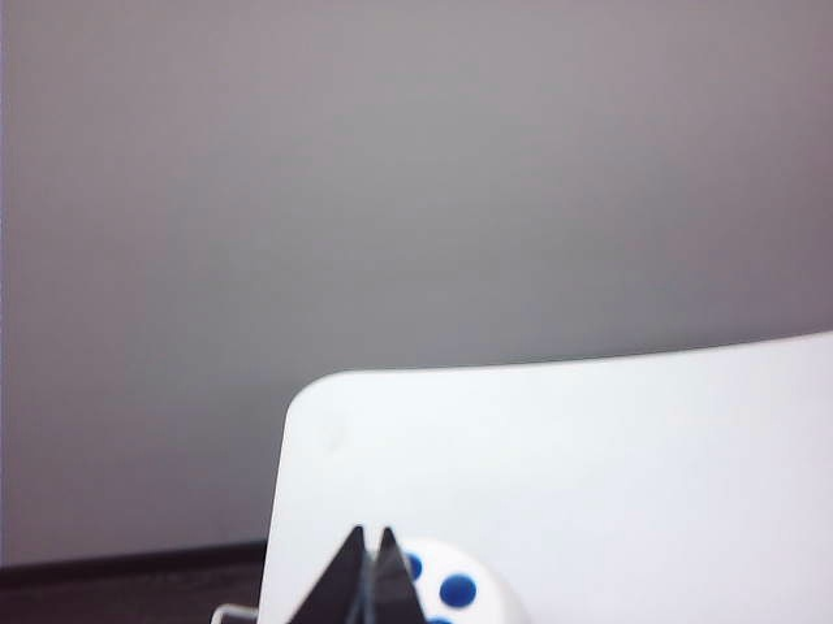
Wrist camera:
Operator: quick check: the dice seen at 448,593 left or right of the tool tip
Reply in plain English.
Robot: Should be right.
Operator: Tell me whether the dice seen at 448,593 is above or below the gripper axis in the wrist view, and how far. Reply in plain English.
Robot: 136 millimetres down relative to the gripper axis.
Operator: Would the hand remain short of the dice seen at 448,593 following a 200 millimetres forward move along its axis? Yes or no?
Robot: No
